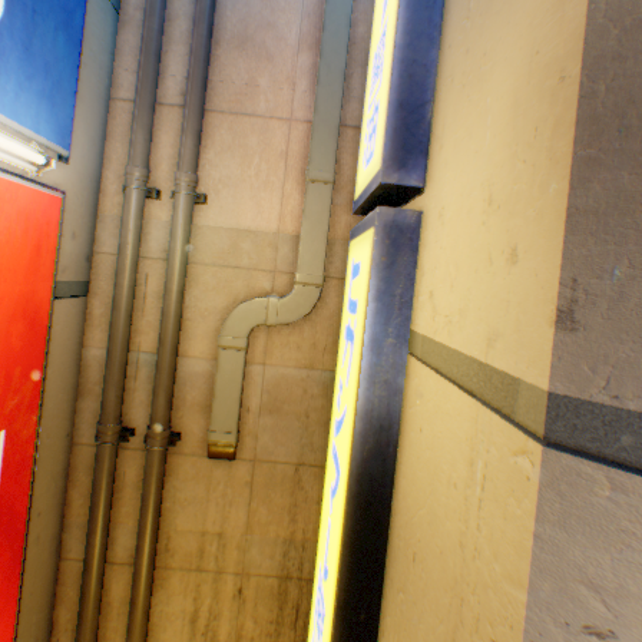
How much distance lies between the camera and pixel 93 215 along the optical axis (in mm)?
4641

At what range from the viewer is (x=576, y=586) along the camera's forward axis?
1.43m

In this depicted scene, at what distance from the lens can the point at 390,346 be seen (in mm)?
3174

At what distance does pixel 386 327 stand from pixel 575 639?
1.95 metres

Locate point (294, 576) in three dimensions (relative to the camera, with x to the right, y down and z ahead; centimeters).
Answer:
(-29, 271, 525)

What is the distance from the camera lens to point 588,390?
1.39 metres

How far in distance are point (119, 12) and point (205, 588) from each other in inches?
245

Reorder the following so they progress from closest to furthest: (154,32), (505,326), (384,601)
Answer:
(505,326) → (384,601) → (154,32)

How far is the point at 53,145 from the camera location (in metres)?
3.60

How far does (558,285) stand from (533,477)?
61 centimetres

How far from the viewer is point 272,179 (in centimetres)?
481

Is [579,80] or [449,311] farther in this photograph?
[449,311]

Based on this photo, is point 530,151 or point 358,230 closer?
point 530,151

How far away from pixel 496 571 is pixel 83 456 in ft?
15.0

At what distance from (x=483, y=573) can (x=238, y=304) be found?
139 inches

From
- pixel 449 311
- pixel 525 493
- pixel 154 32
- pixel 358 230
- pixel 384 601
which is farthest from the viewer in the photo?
pixel 154 32

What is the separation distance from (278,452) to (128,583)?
2113mm

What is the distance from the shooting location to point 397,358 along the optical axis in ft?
10.5

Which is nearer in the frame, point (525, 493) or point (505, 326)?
point (525, 493)

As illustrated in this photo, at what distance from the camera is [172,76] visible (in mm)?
4638

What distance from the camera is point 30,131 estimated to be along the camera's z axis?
3271 millimetres

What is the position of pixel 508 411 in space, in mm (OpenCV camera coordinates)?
(673, 316, 1709)

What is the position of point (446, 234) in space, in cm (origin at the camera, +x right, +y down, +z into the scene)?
(70, -50, 255)
